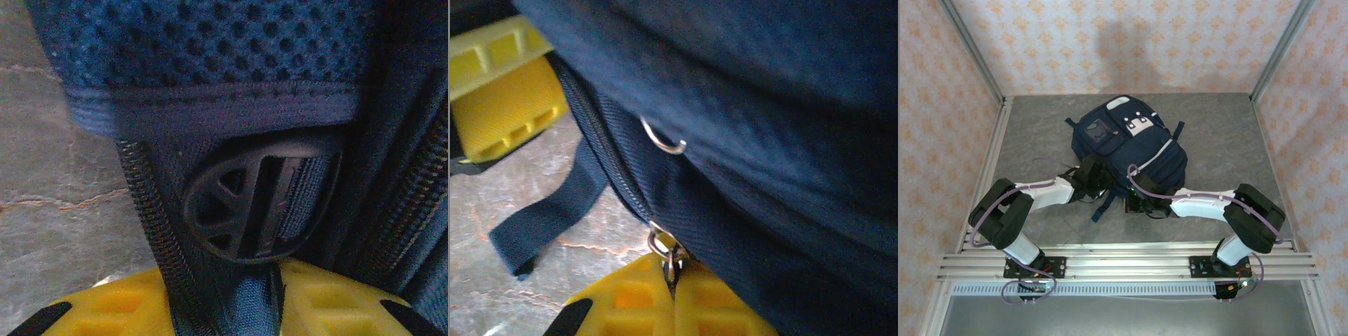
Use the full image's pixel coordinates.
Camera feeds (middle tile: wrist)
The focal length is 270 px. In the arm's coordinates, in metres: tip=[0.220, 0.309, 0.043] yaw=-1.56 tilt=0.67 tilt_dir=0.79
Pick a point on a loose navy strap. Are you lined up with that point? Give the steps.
Loose navy strap: at (545, 220)
Where the gripper would land if it went straight down: (709, 247)
Error right in the picture ≈ -0.088 m
Error up in the picture ≈ 0.005 m
Picture right, in the arm's axes = (cos(yaw), sin(yaw)) = (cos(-1.56), sin(-1.56)) = (0.011, -1.000)
Picture up, in the arm's axes = (-sin(yaw), cos(yaw)) = (1.000, 0.011)
Move = error right · picture right + error up · picture up = -0.088 · (0.011, -1.000) + 0.005 · (1.000, 0.011) = (0.004, 0.088) m
New position = tip + move = (0.220, 0.309) + (0.004, 0.088) = (0.224, 0.397) m
Distance to move = √(0.004² + 0.088²) = 0.088 m
Lined up (within 0.02 m)? 0.088 ≥ 0.02, so no
